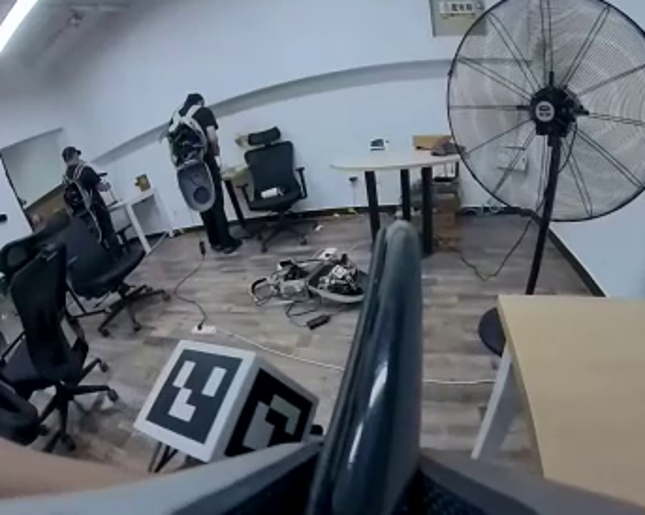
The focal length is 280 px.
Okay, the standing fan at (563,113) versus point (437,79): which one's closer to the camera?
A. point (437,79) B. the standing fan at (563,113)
B
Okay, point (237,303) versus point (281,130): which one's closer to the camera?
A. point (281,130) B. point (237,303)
B
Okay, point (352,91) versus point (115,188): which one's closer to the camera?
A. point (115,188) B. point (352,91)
B
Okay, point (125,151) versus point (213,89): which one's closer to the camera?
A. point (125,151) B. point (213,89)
B
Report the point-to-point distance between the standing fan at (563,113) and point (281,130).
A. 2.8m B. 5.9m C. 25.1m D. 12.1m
A
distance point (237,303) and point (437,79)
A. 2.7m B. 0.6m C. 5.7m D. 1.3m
A
